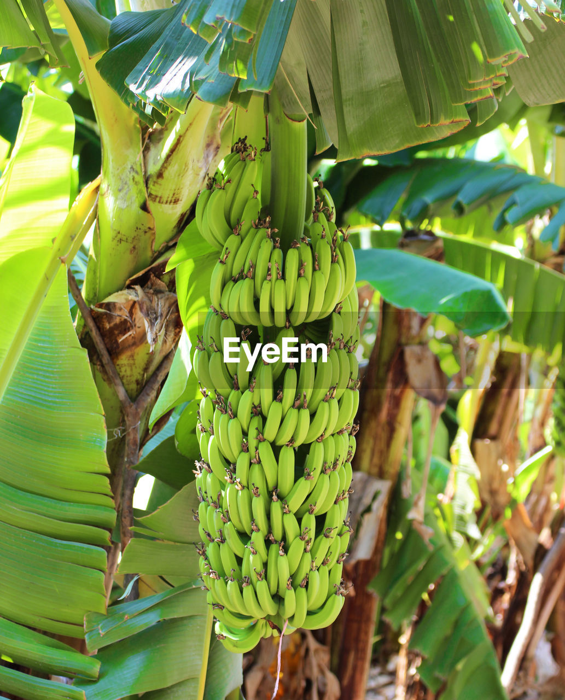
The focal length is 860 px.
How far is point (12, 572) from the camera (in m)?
2.08
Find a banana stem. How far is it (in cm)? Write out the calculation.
Location: (286, 174)
Edges: (274, 92), (289, 246)
Size in the image = √((289 − 274)² + (246 − 92)²) = 155 px
Actual size ≈ 34.0 cm
Distance from the camera = focal length × actual size / size in the image = 860 × 34.0 / 155 = 188.6 cm
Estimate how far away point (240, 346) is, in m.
1.82
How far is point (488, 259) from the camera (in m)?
3.68
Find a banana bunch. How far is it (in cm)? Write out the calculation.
Location: (277, 426)
Edges: (255, 157), (266, 636)
Size in the image = √((266 − 255)² + (636 − 157)²) = 479 px
Actual size ≈ 101.2 cm
Distance from the camera = focal length × actual size / size in the image = 860 × 101.2 / 479 = 181.7 cm
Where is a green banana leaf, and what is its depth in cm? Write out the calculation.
Location: (433, 289)
Edges: (355, 257), (509, 319)
Size in the image = √((509 − 355)² + (319 − 257)²) = 166 px
Actual size ≈ 52.4 cm
Distance from the camera = focal length × actual size / size in the image = 860 × 52.4 / 166 = 271.5 cm
